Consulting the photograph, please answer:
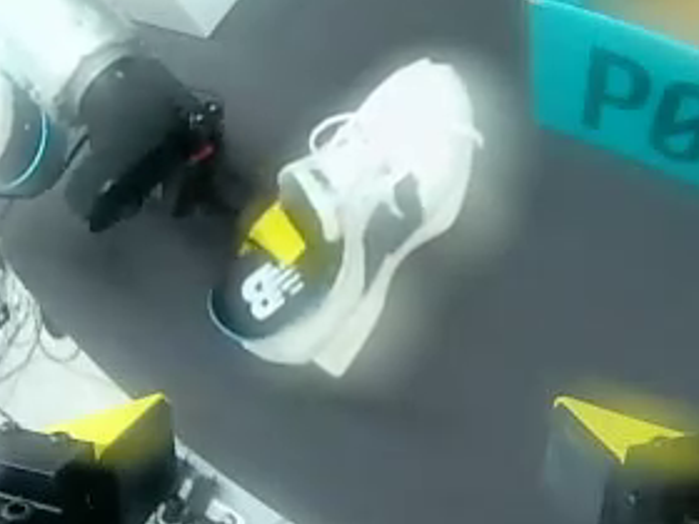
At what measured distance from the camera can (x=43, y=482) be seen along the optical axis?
0.261 ft

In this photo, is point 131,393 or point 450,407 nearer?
point 450,407

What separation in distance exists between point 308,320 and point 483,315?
5.60 inches

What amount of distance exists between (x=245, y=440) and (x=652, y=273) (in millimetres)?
369

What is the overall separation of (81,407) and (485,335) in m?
1.433

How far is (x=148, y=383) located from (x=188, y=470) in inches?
29.16

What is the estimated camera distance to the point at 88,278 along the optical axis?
1.800ft

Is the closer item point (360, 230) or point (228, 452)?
point (360, 230)

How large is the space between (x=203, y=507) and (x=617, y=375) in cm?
100.2

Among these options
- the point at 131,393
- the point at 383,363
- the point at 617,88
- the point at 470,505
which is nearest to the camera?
the point at 617,88

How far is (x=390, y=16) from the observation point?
525 mm

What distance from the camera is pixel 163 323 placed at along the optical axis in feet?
1.637

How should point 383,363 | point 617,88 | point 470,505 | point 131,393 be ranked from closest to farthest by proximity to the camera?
point 617,88, point 470,505, point 383,363, point 131,393

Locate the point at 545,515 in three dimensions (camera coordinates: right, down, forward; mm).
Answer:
(146, 197, 350)

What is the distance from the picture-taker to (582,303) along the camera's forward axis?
0.387 meters

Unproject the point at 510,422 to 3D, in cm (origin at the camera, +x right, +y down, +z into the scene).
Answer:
(12.2, 12.5, 37.9)

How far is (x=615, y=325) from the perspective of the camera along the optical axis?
374 mm

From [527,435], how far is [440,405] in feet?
0.240

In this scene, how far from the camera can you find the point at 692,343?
34.9 centimetres

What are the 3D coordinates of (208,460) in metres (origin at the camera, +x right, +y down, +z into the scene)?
(-0.128, 0.182, 0.446)

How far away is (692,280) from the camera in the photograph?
1.184 feet

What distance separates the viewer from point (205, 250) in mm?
507

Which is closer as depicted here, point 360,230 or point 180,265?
point 360,230
